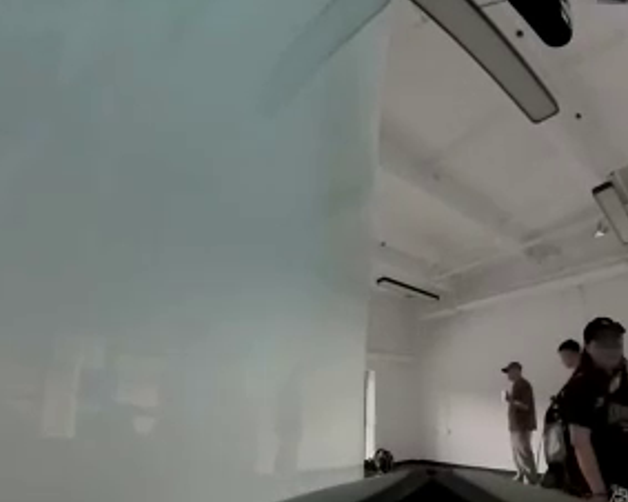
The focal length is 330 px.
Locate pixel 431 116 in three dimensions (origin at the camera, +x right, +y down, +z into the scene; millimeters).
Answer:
(979, -1226, 2800)

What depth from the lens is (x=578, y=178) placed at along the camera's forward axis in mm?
2934

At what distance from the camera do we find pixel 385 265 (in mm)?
4652

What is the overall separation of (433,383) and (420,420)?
0.745m

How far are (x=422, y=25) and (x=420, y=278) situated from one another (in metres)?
3.510

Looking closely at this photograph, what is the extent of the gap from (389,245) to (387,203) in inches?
37.09

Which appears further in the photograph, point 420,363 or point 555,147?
point 420,363

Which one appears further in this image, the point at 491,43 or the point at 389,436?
the point at 389,436

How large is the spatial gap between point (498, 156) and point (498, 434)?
385.6 centimetres

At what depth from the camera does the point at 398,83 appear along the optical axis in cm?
258.4

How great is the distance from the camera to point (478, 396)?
433.3cm

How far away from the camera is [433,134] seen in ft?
9.704

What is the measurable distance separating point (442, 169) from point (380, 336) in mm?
3075

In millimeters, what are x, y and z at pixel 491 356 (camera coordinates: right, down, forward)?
(2601, 1572, 4339)

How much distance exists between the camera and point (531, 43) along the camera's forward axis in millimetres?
2053

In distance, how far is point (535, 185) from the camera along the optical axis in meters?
3.203

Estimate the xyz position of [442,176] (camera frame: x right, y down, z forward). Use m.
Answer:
(1.330, -0.831, 3.399)

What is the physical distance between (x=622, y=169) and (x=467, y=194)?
1.798m

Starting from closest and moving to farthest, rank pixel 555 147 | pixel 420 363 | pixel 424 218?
pixel 555 147 → pixel 424 218 → pixel 420 363

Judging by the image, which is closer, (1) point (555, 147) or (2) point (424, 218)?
(1) point (555, 147)

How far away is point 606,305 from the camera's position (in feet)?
10.061

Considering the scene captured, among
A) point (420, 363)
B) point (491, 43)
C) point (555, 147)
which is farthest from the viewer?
point (420, 363)

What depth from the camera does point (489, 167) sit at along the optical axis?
10.346ft
